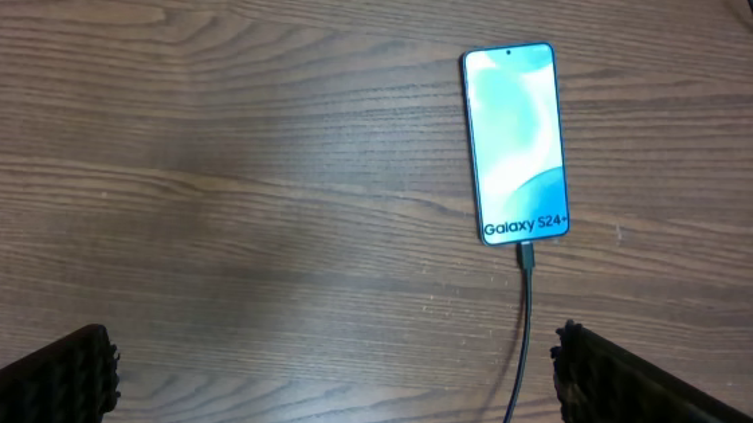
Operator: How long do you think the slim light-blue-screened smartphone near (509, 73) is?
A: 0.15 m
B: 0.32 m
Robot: A
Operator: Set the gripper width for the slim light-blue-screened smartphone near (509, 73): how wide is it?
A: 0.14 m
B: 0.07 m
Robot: B
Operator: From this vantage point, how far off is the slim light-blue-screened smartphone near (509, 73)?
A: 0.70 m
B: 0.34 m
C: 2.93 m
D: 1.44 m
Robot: B
